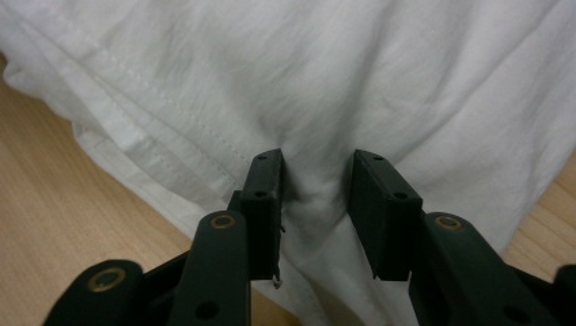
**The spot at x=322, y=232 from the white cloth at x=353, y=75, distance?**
5.4 centimetres

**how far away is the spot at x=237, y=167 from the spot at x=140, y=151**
3.2 centimetres

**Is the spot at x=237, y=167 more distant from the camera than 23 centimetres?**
No

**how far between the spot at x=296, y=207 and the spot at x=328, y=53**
5.2 centimetres

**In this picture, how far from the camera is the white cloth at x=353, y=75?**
9.8 centimetres

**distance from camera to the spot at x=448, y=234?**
6.4 centimetres

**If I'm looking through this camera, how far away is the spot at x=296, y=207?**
10.1 centimetres

